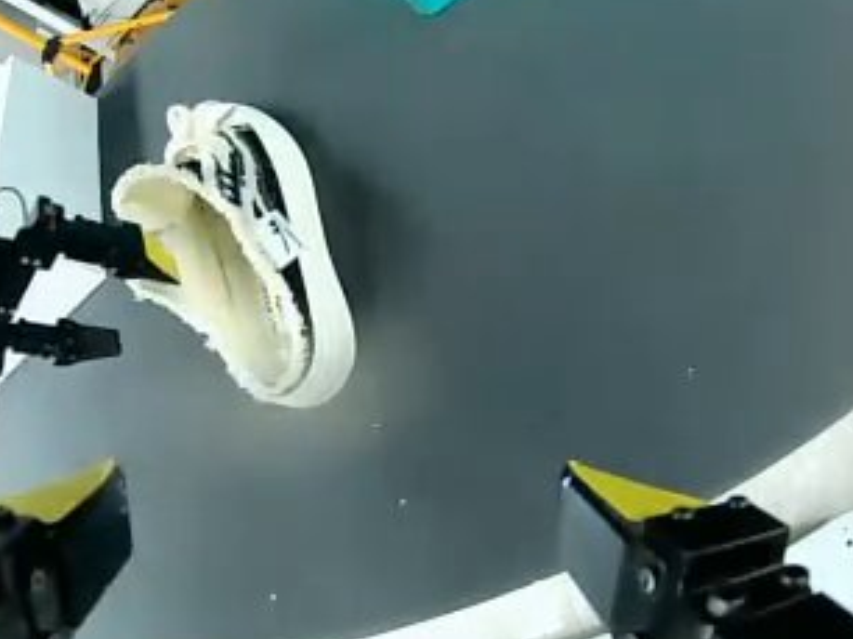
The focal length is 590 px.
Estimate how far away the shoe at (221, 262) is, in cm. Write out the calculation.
True size ~ 13.2 cm
Opposite edges: (131, 288), (324, 234)
Size in pixels = sqrt((324 - 131)**2 + (288 - 234)**2) = 200 px
Depth = focal length * true size / size in pixels = 590 * 13.2 / 200 = 38.9 cm
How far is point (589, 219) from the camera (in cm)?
30.9
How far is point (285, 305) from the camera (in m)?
0.345
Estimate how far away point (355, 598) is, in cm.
32.4
